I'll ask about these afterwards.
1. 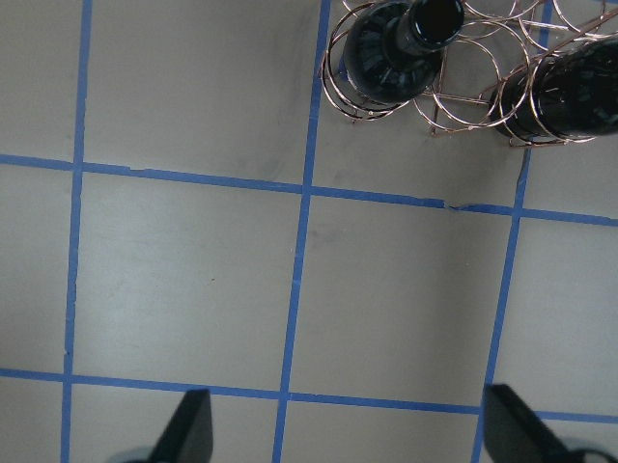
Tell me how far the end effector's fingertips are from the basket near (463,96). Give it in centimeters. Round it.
40
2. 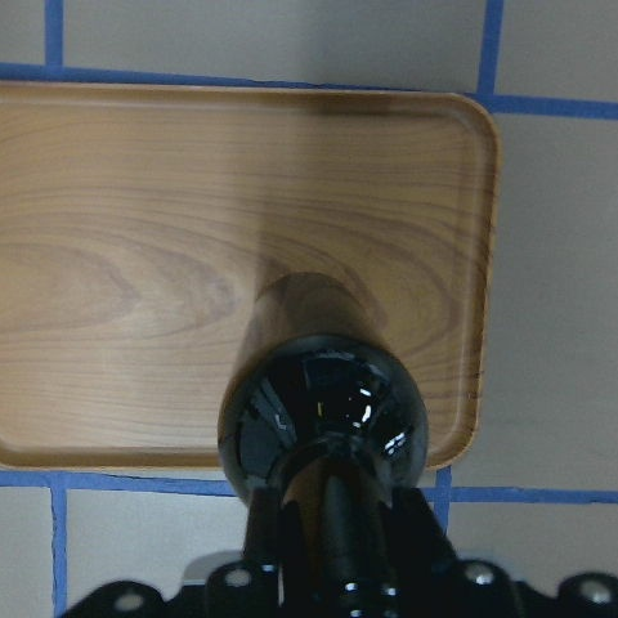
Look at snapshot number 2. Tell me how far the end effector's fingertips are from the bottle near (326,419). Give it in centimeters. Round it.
3
